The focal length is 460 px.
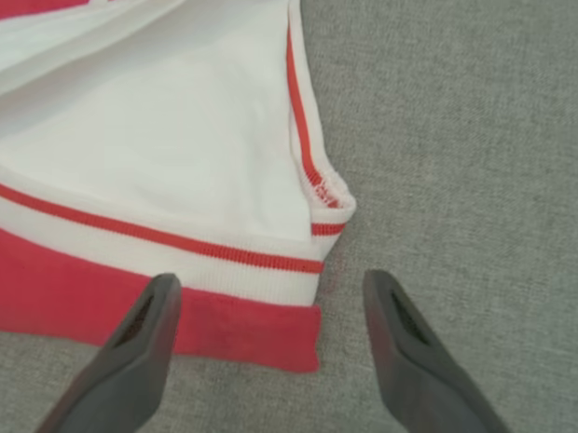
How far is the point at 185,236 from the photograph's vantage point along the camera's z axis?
13.2 cm

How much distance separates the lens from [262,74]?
0.525 feet

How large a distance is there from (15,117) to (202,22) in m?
0.07

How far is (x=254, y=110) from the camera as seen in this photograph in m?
0.15

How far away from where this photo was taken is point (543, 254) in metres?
0.14

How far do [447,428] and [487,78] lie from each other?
0.429 feet

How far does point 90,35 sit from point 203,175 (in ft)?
0.18

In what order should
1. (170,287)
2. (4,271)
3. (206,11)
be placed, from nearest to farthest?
(170,287), (4,271), (206,11)

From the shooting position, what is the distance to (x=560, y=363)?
13.5 cm

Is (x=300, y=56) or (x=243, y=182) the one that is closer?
(x=243, y=182)

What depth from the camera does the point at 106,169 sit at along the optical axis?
140mm

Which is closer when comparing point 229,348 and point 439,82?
point 229,348

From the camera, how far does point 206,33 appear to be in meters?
0.16

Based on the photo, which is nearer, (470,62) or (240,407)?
(240,407)

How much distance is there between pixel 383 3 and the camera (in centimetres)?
17.8

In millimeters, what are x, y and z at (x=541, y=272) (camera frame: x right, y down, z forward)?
(76, 17, 143)

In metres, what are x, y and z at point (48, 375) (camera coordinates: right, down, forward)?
(-0.075, 0.050, 0.135)

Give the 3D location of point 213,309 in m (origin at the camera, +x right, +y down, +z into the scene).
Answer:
(-0.022, 0.027, 0.129)

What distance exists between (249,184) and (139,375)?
7.6 centimetres

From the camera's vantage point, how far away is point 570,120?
0.527ft

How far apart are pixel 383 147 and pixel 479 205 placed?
35 millimetres

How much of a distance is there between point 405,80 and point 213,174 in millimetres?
76

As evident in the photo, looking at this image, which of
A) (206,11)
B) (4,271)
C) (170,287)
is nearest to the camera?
(170,287)
